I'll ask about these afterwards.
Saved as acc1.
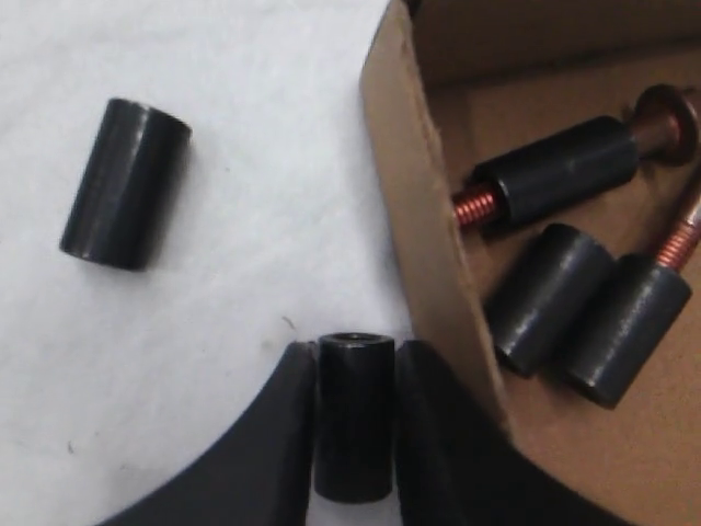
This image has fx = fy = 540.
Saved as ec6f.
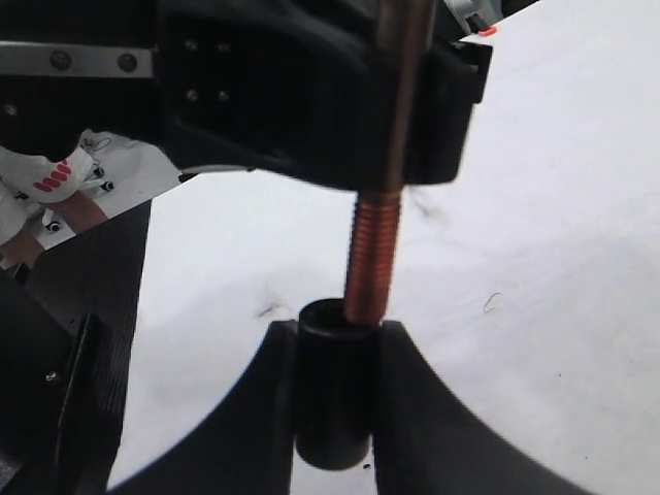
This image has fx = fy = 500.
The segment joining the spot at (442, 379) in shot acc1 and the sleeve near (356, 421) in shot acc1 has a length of 2.1 cm.
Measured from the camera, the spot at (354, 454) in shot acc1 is 10.4 cm away.
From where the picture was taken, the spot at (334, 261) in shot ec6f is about 40.0 cm away.
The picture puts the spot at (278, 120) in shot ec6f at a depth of 10.3 cm.
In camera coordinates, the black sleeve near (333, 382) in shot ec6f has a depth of 10.5 cm.
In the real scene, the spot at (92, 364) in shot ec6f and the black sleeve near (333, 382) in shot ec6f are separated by 34.1 cm, point to point.
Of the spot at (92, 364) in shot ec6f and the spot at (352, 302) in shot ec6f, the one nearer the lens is the spot at (352, 302) in shot ec6f.
